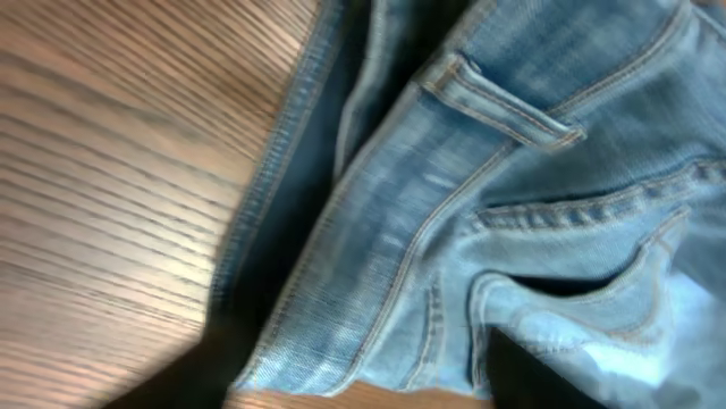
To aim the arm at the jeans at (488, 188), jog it 5.3 centimetres to the right and 1.1 centimetres up.
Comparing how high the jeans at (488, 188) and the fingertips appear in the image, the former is higher.
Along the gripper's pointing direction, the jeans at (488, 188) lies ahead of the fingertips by 7.2 centimetres.
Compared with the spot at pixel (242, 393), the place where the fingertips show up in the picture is higher.
